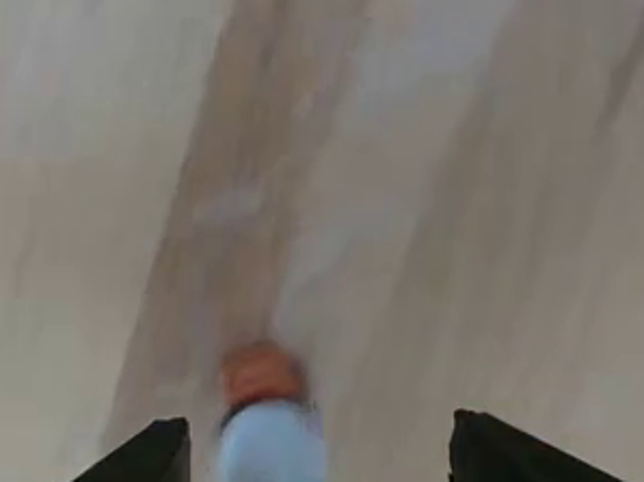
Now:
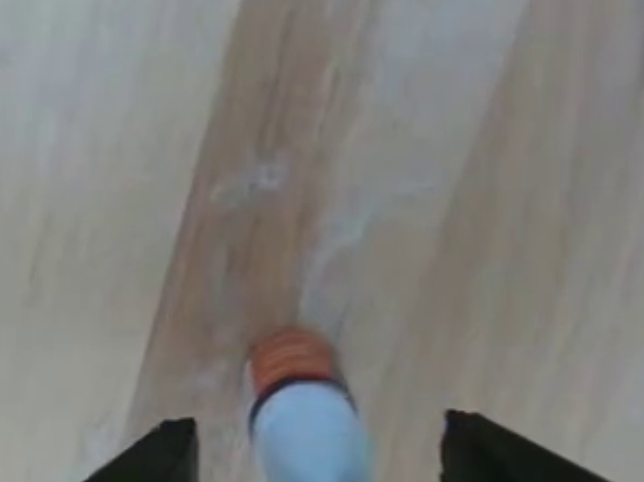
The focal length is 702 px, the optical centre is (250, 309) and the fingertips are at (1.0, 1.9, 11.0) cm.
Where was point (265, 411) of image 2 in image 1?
[232, 426]
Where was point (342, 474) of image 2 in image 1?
out of view
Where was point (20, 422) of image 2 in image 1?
[6, 425]
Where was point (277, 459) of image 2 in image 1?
[240, 473]
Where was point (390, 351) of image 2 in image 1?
[354, 369]
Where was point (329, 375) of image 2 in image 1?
[295, 392]
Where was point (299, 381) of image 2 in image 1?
[265, 399]
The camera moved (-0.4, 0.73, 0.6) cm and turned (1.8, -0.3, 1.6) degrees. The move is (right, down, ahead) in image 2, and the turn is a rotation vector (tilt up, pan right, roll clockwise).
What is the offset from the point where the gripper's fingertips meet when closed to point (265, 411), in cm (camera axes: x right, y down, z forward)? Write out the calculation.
Match in image 1: (232, 426)
Lens distortion: small
Corrected for the turn = (232, 426) rotated by (-1.8, 0.3, -1.6) degrees = (239, 449)
Shift in y = 449 - 411 = 38 px
Pixels from centre = 449 - 309 = 140 px
Depth = (focal length × move down - pixels from centre × move ahead) / shift = (702 × 0.73 - 140 × 0.6) / 38 = (512.46 - 84) / 38 = 428.46 / 38 = 11.3 cm
Right of the camera = (x - centre x) × depth / focal length = (265 - 250) × 11.3 / 702 = 0.2 cm
Down from the camera = (y - centre y) × depth / focal length = (411 - 309) × 11.3 / 702 = 1.6 cm
From the fingertips = (right, down, depth) - fingertips = (0.2, 1.6, 11.3) - (1.0, 1.9, 11.0) = (-0.8, -0.3, 0.3) cm
Is that point where the fingertips would close? yes
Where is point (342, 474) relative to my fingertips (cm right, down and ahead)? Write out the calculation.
Match in image 1: out of view, so can't triangulate
Depth by eye ≈ 9.7 cm
Right of the camera = (x - centre x) × depth / focal length = (342 - 250) × 9.7 / 702 = 1.3 cm
Down from the camera = (y - centre y) × depth / focal length = (474 - 309) × 9.7 / 702 = 2.3 cm
From the fingertips = (right, down, depth) - fingertips = (1.3, 2.3, 9.7) - (1.0, 1.9, 11.0) = (0.3, 0.4, -1.3) cm
Is that point where the fingertips would close? yes
